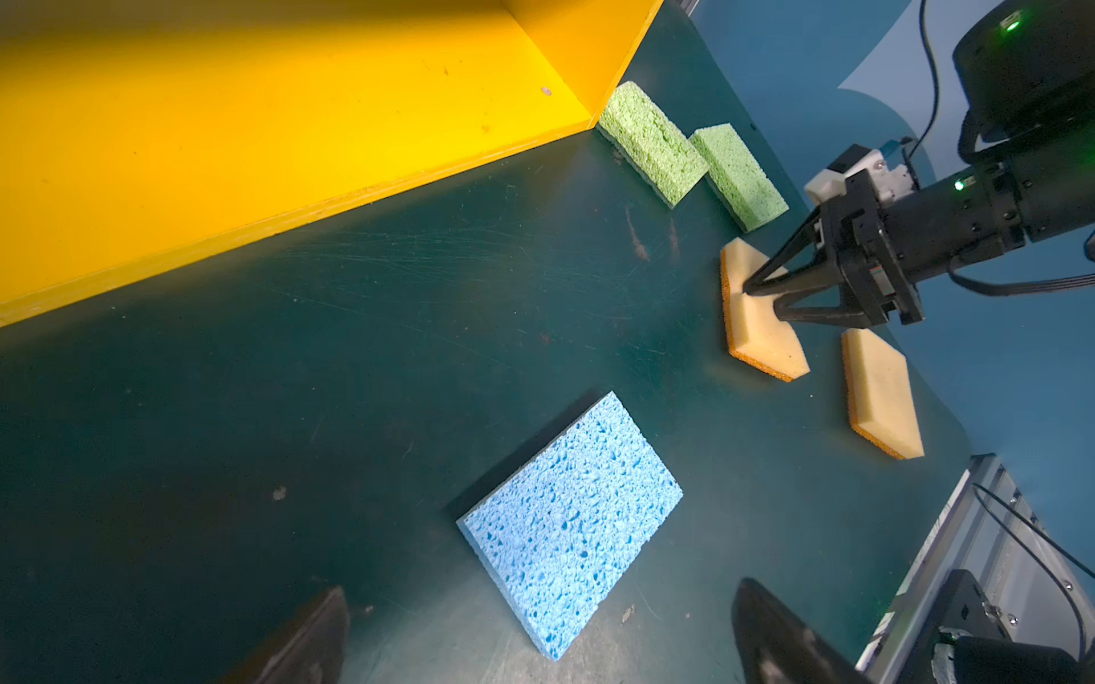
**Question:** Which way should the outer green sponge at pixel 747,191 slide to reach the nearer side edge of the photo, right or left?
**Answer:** right

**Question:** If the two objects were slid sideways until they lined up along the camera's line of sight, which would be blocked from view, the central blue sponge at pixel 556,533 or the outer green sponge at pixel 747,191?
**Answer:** the outer green sponge

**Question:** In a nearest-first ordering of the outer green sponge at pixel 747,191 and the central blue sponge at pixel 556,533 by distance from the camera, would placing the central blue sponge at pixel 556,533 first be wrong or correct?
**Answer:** correct

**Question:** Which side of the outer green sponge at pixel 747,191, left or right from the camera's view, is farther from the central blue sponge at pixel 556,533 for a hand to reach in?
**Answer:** right

